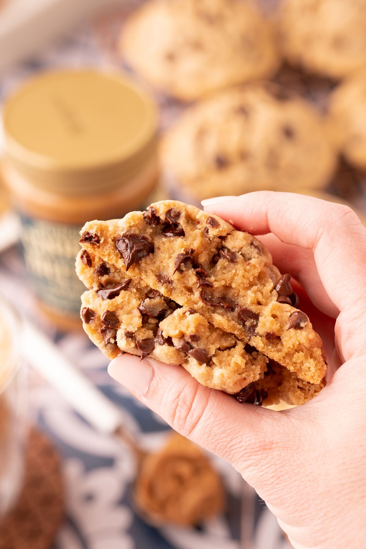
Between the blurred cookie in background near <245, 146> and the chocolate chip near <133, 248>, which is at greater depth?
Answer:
The blurred cookie in background.
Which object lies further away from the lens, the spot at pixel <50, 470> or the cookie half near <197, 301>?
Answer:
The spot at pixel <50, 470>.
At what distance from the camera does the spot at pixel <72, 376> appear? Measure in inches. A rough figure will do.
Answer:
Roughly 17 inches.
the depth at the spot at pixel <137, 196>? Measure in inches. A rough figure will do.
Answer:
Roughly 16 inches.
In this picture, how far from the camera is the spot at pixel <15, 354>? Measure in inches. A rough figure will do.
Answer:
Roughly 15 inches.
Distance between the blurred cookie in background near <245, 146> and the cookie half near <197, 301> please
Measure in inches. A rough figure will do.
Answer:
Roughly 9 inches.
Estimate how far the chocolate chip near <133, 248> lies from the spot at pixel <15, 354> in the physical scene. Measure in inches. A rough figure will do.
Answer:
Roughly 6 inches.
